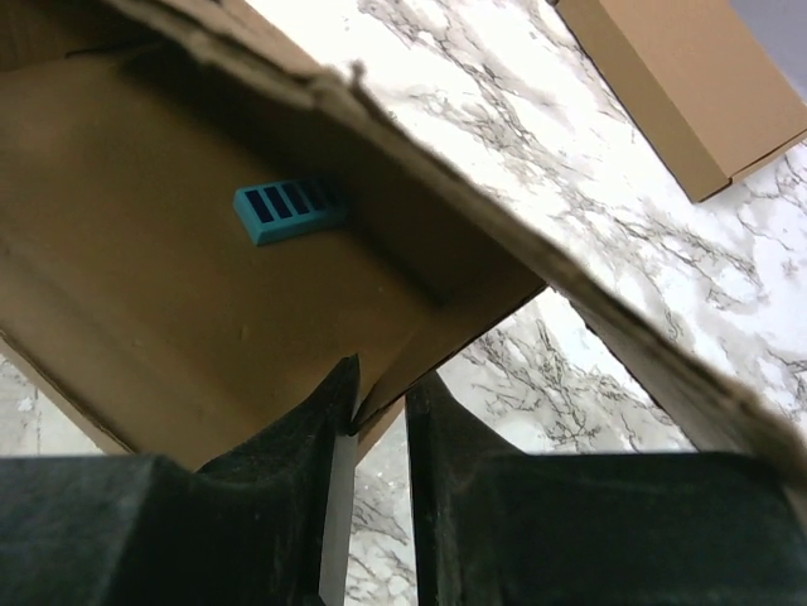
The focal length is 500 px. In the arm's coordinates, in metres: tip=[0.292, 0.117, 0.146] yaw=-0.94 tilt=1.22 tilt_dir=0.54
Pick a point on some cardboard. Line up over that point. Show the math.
Cardboard: pixel (685, 66)
Where the gripper would land: (337, 410)
Error right in the picture ≈ 0.257 m
Error up in the picture ≈ 0.265 m
Picture right, in the arm's axes = (cos(yaw), sin(yaw)) = (cos(-0.94), sin(-0.94)) = (0.590, -0.808)
Picture up, in the arm's axes = (-sin(yaw), cos(yaw)) = (0.808, 0.590)
Move = error right · picture right + error up · picture up = 0.257 · (0.590, -0.808) + 0.265 · (0.808, 0.590) = (0.366, -0.051) m
Target = tip + move = (0.292, 0.117) + (0.366, -0.051) = (0.658, 0.066) m
Length of the move = √(0.366² + (-0.051)²) = 0.370 m
Already lined up (within 0.02 m)? 0.370 ≥ 0.02, so no
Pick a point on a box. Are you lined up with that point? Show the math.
Box: pixel (172, 333)
Where the gripper would land: (337, 410)
Error right in the picture ≈ -0.082 m
Error up in the picture ≈ 0.034 m
Picture right, in the arm's axes = (cos(yaw), sin(yaw)) = (cos(-0.94), sin(-0.94)) = (0.590, -0.808)
Picture up, in the arm's axes = (-sin(yaw), cos(yaw)) = (0.808, 0.590)
Move = error right · picture right + error up · picture up = -0.082 · (0.590, -0.808) + 0.034 · (0.808, 0.590) = (-0.021, 0.086) m
Target = tip + move = (0.292, 0.117) + (-0.021, 0.086) = (0.271, 0.203) m
Length of the move = √((-0.021)² + 0.086²) = 0.089 m
Lined up (within 0.02 m)? 0.089 ≥ 0.02, so no
